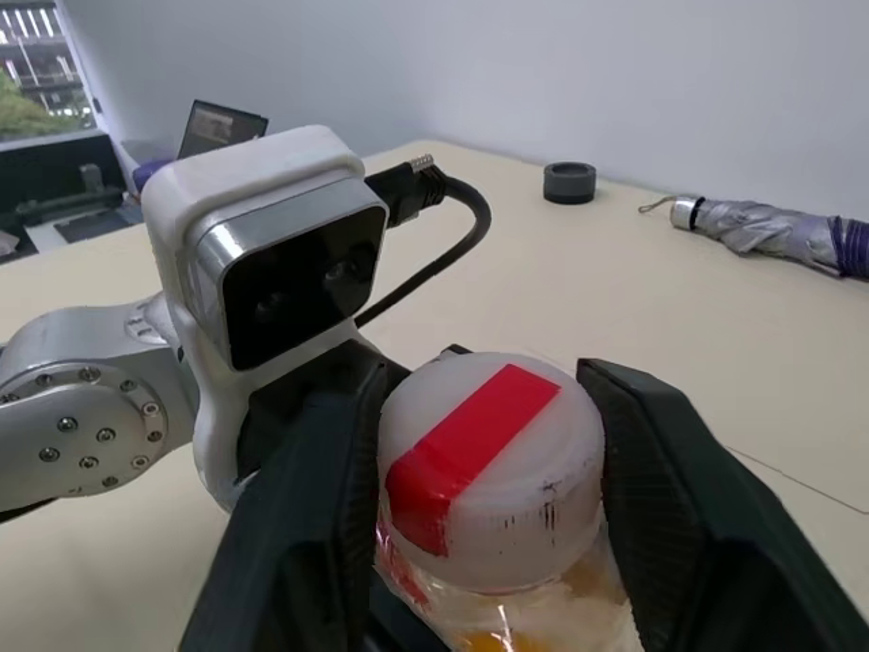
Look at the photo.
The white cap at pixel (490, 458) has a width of 0.035 meters.
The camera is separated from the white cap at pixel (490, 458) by 0.084 meters.
